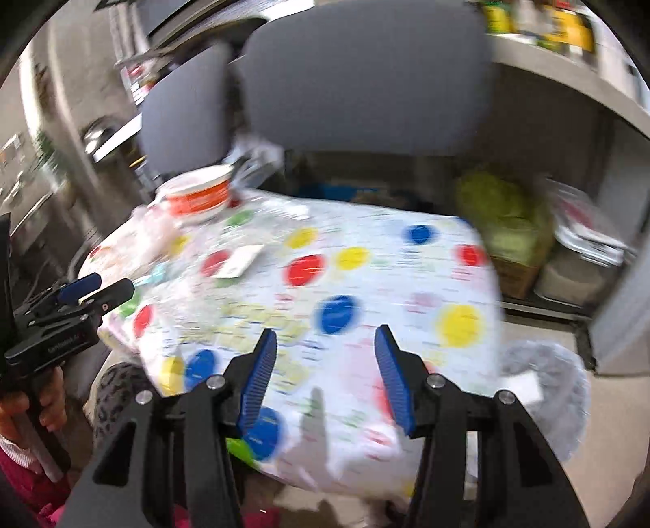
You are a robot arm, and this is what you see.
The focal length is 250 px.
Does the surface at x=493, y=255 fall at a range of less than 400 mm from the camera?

nope

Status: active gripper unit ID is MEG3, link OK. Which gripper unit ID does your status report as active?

MEG3

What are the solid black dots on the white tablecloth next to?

The dots aren't black; they're red, yellow, blue and green.

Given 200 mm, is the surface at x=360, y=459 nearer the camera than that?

yep

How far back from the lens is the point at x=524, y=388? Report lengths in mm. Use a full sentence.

The z-distance from the camera to the point at x=524, y=388 is 339 mm.

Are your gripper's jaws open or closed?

Open

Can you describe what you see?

A table with a colourful dotted cover holds an orange-and-white tub and some clear plastic, with grey chairs behind it, black grippers in front and a person's hand holding another device at the left.

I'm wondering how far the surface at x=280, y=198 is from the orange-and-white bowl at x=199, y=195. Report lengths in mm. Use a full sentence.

Going straight from the orange-and-white bowl at x=199, y=195 to the surface at x=280, y=198 covers 145 mm.

